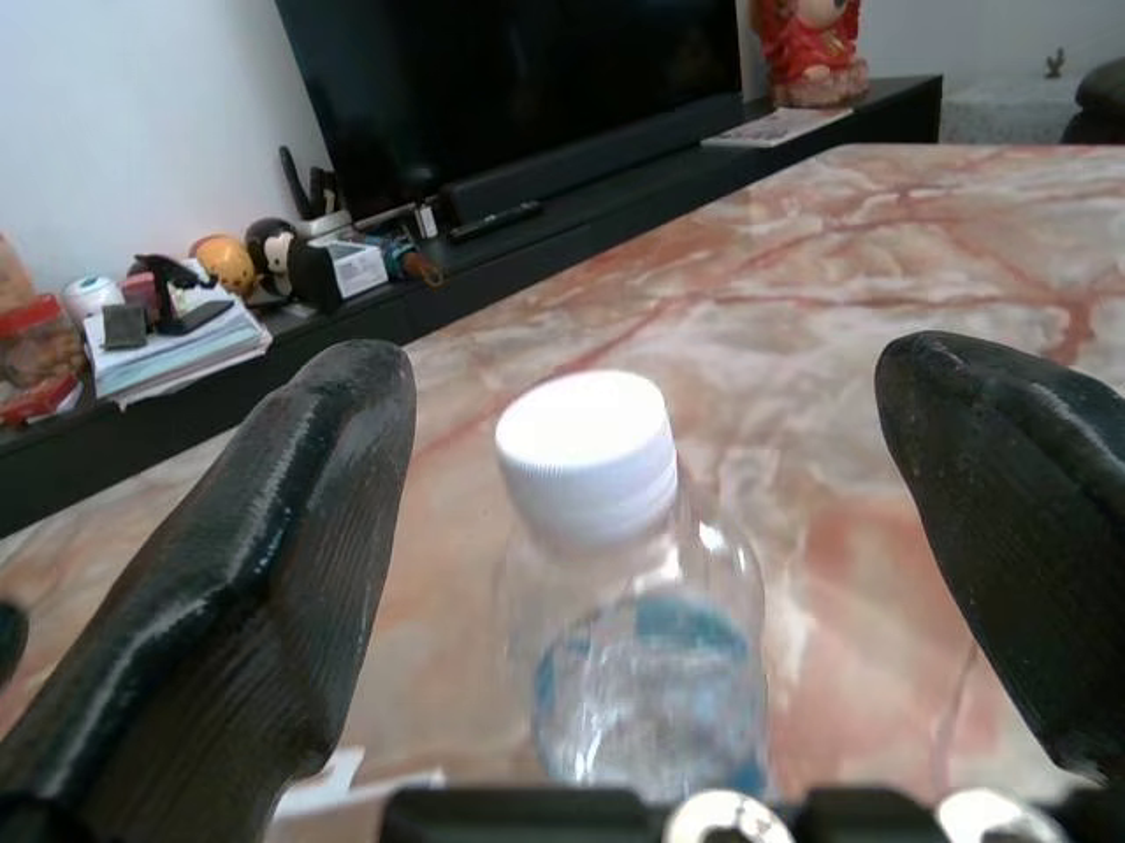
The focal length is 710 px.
Let's figure out how wide the white cap is. Give it in mm. Roughly is fine.
=> 28 millimetres
